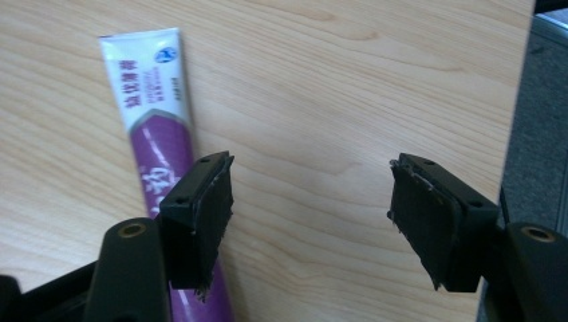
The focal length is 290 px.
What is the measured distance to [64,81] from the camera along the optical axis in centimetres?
17.7

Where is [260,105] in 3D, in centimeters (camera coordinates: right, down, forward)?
(-1.5, -3.5, 18.5)

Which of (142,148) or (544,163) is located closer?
(142,148)

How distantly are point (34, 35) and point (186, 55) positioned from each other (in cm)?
9.6

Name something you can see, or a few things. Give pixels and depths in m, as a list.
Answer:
- tube (153,134): 0.149 m

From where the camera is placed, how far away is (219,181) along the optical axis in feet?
0.277

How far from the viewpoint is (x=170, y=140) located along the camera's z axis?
150mm

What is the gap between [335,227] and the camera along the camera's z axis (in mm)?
168

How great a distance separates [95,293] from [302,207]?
0.417ft

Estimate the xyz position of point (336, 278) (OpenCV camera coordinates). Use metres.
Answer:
(0.030, 0.065, 0.161)

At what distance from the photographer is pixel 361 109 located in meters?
0.190

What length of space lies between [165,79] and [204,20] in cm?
6.0

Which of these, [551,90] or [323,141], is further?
[551,90]

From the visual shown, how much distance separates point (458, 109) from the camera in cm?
19.7

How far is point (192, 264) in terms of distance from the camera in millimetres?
71

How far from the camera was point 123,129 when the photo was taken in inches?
6.80

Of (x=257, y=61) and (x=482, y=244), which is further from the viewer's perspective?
(x=257, y=61)

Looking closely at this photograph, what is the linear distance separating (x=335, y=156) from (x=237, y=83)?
0.255ft
